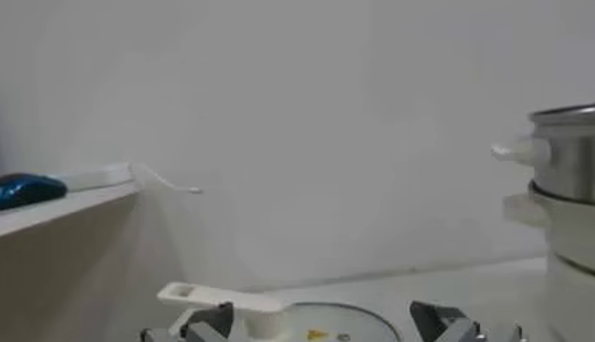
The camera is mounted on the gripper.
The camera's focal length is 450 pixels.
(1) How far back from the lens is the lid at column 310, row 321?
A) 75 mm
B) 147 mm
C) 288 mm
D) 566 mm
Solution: D
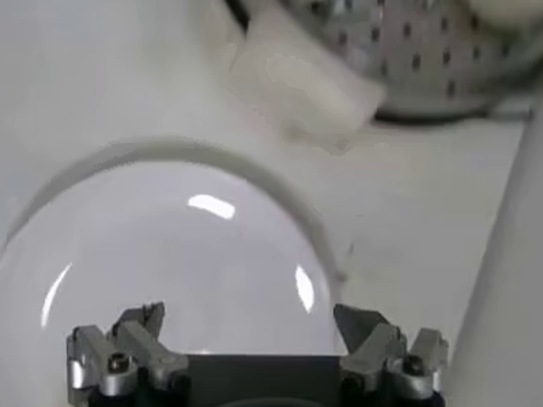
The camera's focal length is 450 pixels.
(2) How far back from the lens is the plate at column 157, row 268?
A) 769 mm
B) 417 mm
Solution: B
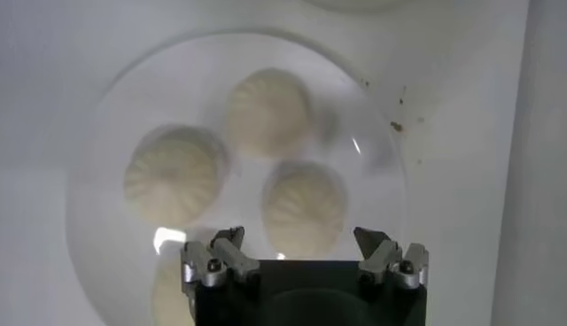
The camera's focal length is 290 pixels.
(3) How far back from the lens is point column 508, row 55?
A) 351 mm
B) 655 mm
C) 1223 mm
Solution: A
